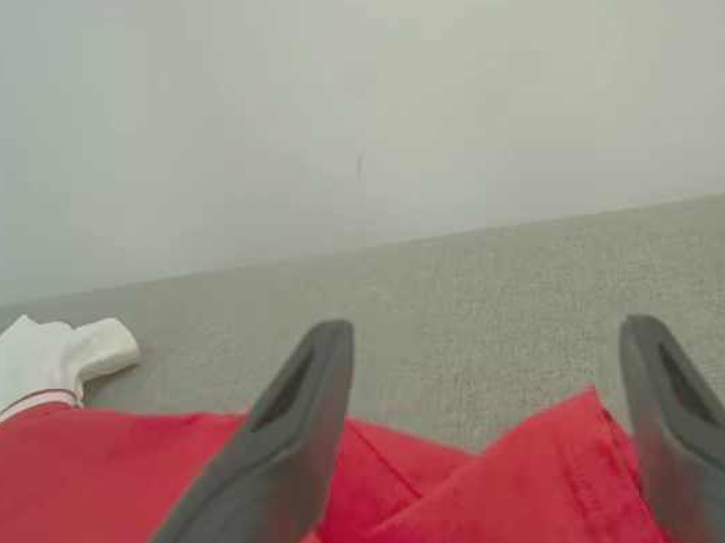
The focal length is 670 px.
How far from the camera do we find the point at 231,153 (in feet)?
1.92

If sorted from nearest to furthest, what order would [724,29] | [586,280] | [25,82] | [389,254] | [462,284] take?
[586,280] < [462,284] < [389,254] < [724,29] < [25,82]

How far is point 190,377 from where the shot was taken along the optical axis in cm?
33.0

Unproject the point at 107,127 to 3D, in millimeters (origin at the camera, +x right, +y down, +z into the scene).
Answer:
(-201, -116, 602)

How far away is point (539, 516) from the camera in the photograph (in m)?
0.18

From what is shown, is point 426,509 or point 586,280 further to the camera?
point 586,280

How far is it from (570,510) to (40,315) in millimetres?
392

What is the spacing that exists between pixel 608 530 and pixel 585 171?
397mm

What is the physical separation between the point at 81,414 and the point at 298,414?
0.748ft

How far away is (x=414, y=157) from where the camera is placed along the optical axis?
0.55 metres

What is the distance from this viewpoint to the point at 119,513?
25.0cm

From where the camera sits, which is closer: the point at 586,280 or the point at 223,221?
the point at 586,280

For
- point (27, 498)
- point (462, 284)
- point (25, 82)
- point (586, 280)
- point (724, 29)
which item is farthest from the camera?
point (25, 82)

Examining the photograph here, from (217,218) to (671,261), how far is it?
0.41 metres

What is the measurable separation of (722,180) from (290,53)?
35.0cm

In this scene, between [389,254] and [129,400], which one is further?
[389,254]

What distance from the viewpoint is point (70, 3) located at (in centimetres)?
56.2

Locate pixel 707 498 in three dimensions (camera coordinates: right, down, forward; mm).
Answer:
(39, 26, 69)

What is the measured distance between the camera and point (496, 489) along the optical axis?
0.19 m

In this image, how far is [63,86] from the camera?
1.950ft

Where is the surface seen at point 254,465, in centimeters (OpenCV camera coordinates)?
(-1.3, 2.4, 8.5)

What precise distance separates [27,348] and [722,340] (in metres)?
0.33

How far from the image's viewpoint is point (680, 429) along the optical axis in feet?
0.26
